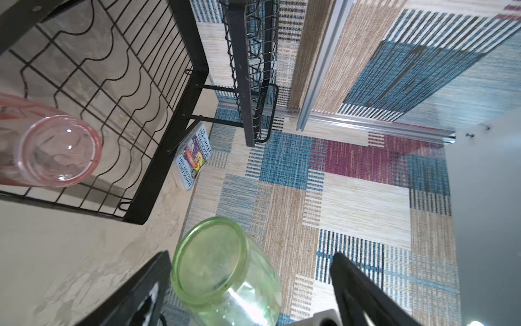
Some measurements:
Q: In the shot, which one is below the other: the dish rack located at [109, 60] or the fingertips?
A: The fingertips.
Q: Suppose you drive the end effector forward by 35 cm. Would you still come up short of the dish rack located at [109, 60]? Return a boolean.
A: False
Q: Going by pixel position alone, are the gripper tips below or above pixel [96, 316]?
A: Above.
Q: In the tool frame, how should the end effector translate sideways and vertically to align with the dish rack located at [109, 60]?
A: Left 23.2 cm, then up 8.7 cm.
